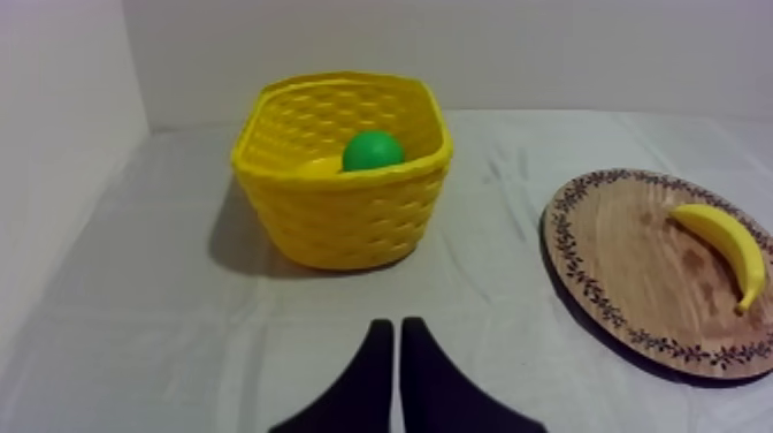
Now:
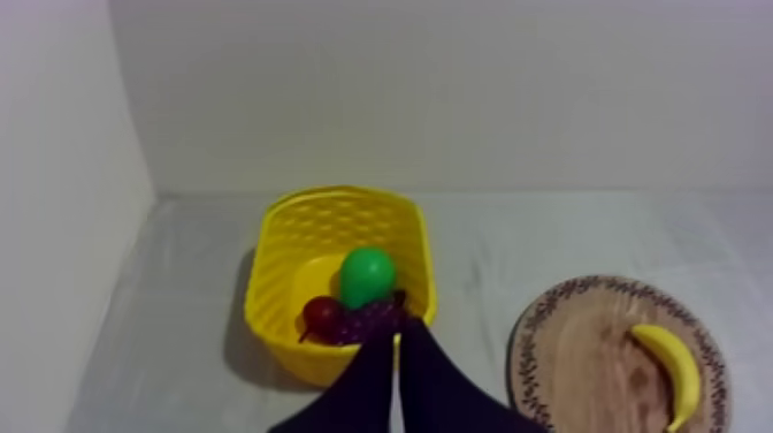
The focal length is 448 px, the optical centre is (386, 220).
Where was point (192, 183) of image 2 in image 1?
[188, 115]
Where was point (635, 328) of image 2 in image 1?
[677, 209]
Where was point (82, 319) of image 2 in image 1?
[56, 223]
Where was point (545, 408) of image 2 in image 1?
[596, 283]
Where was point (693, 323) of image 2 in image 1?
[735, 212]
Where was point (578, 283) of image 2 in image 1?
[605, 175]
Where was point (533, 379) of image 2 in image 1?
[574, 255]
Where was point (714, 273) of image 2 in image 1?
[746, 176]
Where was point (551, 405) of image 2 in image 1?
[602, 281]
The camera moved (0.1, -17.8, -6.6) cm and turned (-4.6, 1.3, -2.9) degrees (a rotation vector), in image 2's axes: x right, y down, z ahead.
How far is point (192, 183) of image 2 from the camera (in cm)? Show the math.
Same point in image 1: (188, 115)
Lens distortion: too large to triangulate
Depth ≈ 70.4 cm
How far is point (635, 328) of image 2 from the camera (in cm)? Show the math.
Same point in image 1: (677, 209)
Lens distortion: too large to triangulate
Depth ≈ 52.3 cm
